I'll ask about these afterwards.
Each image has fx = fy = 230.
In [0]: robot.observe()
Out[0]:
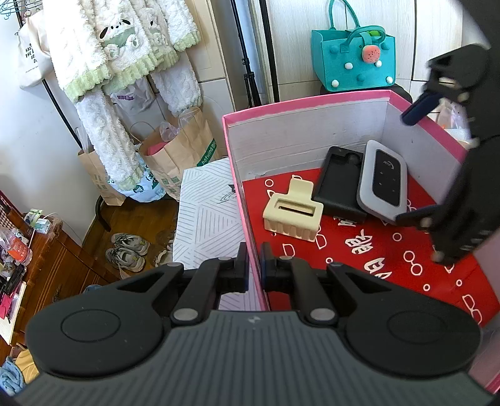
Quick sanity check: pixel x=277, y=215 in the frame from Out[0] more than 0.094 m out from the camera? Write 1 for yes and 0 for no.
1
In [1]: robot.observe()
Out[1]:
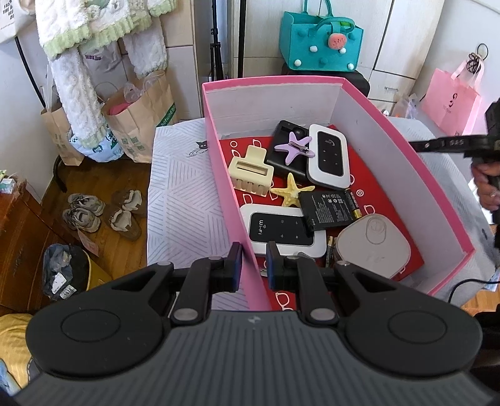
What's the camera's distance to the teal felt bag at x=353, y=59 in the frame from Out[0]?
approximately 0.638 m
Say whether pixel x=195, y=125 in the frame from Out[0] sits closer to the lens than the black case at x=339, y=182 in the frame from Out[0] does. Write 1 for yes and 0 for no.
0
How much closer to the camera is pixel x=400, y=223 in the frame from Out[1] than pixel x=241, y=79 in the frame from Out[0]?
0.883 m
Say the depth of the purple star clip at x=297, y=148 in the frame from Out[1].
approximately 0.292 m
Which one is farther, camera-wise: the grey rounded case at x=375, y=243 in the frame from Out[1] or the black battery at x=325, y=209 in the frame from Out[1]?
the black battery
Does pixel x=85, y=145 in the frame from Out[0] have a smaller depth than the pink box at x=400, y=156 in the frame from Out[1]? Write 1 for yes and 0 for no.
0
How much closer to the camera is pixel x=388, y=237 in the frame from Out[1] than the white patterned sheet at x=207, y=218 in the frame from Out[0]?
0.061 m
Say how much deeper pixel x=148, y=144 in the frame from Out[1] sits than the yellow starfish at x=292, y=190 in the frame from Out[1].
approximately 0.605 m
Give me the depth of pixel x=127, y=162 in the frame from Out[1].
approximately 1.142 m
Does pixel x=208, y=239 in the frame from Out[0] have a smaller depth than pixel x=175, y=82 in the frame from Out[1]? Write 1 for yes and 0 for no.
1
